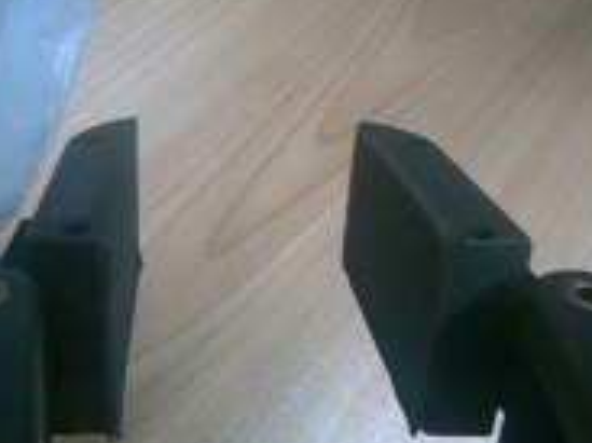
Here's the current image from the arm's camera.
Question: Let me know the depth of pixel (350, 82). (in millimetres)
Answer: 215 millimetres.

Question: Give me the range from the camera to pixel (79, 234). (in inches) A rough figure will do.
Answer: 3 inches.

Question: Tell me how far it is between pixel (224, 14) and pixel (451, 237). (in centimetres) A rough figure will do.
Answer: 15 centimetres.

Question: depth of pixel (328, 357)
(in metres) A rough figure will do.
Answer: 0.17 metres.

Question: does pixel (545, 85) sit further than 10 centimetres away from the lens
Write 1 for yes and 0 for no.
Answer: 1

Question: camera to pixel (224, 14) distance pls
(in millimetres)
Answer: 212 millimetres.

